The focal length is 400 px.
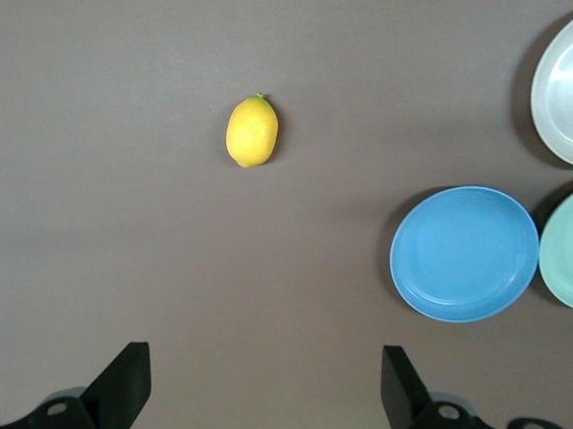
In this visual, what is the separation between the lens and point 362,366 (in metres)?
0.617

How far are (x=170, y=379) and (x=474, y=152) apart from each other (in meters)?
0.584

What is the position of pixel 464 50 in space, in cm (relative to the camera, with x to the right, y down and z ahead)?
(22.1, -20.4, 48.5)

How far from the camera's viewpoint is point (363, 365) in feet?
2.025

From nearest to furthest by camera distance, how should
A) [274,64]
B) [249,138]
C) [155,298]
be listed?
[249,138] → [274,64] → [155,298]

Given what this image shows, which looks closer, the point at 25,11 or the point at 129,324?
the point at 25,11

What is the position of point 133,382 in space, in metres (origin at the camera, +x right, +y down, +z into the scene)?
(-0.053, 0.058, 0.136)

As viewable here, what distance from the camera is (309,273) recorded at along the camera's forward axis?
58.2 cm

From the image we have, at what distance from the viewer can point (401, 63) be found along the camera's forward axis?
1.623 feet

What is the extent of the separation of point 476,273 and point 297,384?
0.327 m

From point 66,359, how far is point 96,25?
0.523 metres

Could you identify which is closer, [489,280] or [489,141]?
[489,141]

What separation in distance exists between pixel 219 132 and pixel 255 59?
0.350ft

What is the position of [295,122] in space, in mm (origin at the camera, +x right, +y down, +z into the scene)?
(12, -122, 525)

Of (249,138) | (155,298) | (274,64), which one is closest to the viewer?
(249,138)

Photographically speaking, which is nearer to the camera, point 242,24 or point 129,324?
point 242,24

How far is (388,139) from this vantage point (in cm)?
52.1

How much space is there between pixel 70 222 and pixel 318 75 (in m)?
0.417

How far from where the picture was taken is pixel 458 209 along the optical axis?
53.2 cm

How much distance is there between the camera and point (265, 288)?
0.594m

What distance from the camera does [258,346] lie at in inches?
24.50

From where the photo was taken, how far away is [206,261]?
23.20 inches

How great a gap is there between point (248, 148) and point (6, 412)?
660 mm
